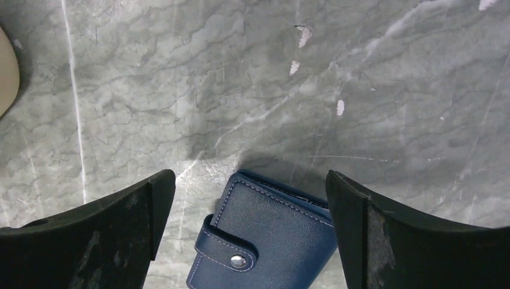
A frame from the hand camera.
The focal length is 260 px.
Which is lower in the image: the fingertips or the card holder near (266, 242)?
The card holder near (266, 242).
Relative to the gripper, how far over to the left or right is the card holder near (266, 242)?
0.010 m right.
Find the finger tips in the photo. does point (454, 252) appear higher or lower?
Lower.
